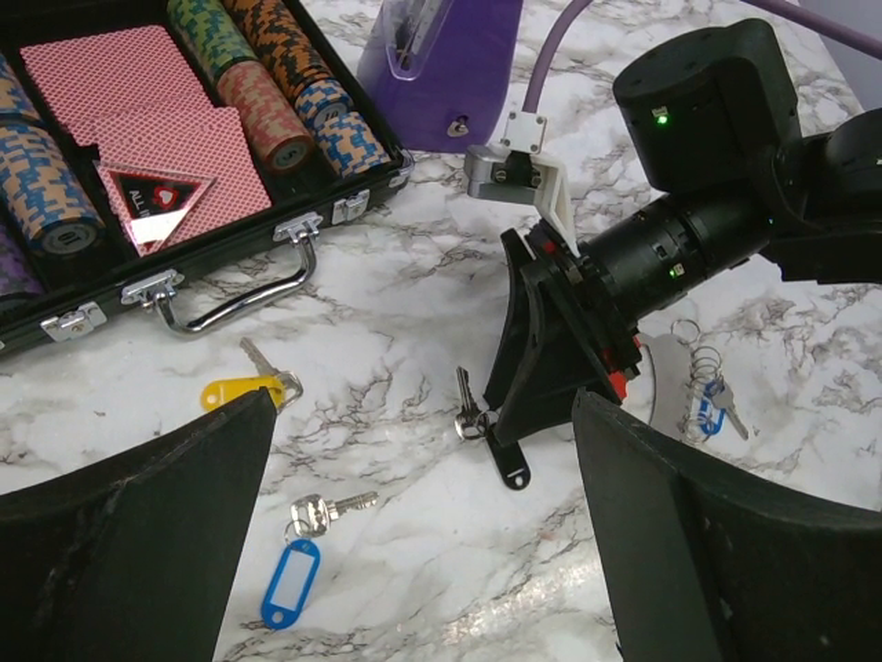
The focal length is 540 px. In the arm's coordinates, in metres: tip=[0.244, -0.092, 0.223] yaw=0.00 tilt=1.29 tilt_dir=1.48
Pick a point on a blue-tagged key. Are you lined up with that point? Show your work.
Blue-tagged key: pixel (290, 589)
Going straight down, the gripper lands at: (332, 495)
Error right in the image ≈ -0.020 m
Error up in the image ≈ -0.054 m
Image right, in the arm's axes = (cos(yaw), sin(yaw)) = (cos(0.00), sin(0.00)) = (1.000, 0.000)
Image up, in the arm's axes = (-sin(yaw), cos(yaw)) = (0.000, 1.000)
Move = error right × image right + error up × image up = -0.020 × (1.000, 0.000) + (-0.054) × (0.000, 1.000) = (-0.020, -0.054) m
Target = tip + move = (0.244, -0.092) + (-0.020, -0.054) = (0.224, -0.146) m
Length of the move = √((-0.020)² + (-0.054)²) = 0.058 m
Lined up (within 0.02 m)? 0.058 ≥ 0.02, so no
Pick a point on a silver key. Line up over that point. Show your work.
Silver key: pixel (313, 513)
Going straight down, the gripper lands at: (332, 495)
Error right in the image ≈ -0.010 m
Error up in the image ≈ -0.012 m
Image right, in the arm's axes = (cos(yaw), sin(yaw)) = (cos(0.00), sin(0.00)) = (1.000, 0.000)
Image up, in the arm's axes = (-sin(yaw), cos(yaw)) = (0.000, 1.000)
Move = error right × image right + error up × image up = -0.010 × (1.000, 0.000) + (-0.012) × (0.000, 1.000) = (-0.010, -0.012) m
Target = tip + move = (0.244, -0.092) + (-0.010, -0.012) = (0.234, -0.104) m
Length of the move = √((-0.010)² + (-0.012)²) = 0.016 m
Already lined up (within 0.02 m)? 0.016 < 0.02, so yes
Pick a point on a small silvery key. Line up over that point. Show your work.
Small silvery key: pixel (290, 379)
Going straight down, the gripper lands at: (332, 495)
Error right in the image ≈ -0.033 m
Error up in the image ≈ 0.070 m
Image right, in the arm's axes = (cos(yaw), sin(yaw)) = (cos(0.00), sin(0.00)) = (1.000, 0.000)
Image up, in the arm's axes = (-sin(yaw), cos(yaw)) = (0.000, 1.000)
Move = error right × image right + error up × image up = -0.033 × (1.000, 0.000) + 0.070 × (0.000, 1.000) = (-0.033, 0.070) m
Target = tip + move = (0.244, -0.092) + (-0.033, 0.070) = (0.211, -0.022) m
Length of the move = √((-0.033)² + 0.070²) = 0.077 m
Already lined up (within 0.02 m)? 0.077 ≥ 0.02, so no
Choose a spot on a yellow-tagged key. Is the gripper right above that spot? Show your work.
Yellow-tagged key: pixel (225, 386)
Going straight down, the gripper lands at: (332, 495)
Error right in the image ≈ -0.071 m
Error up in the image ≈ 0.061 m
Image right, in the arm's axes = (cos(yaw), sin(yaw)) = (cos(0.00), sin(0.00)) = (1.000, 0.000)
Image up, in the arm's axes = (-sin(yaw), cos(yaw)) = (0.000, 1.000)
Move = error right × image right + error up × image up = -0.071 × (1.000, 0.000) + 0.061 × (0.000, 1.000) = (-0.071, 0.061) m
Target = tip + move = (0.244, -0.092) + (-0.071, 0.061) = (0.173, -0.031) m
Length of the move = √((-0.071)² + 0.061²) = 0.094 m
Lined up (within 0.02 m)? 0.094 ≥ 0.02, so no
